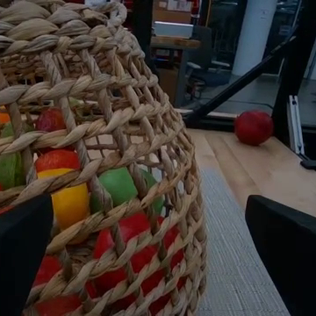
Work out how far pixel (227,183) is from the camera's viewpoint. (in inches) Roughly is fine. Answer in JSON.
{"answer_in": 20}

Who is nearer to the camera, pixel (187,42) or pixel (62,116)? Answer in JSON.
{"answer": "pixel (62,116)"}

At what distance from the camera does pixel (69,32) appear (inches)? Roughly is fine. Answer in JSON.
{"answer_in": 6}

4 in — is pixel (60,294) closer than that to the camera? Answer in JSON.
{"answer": false}

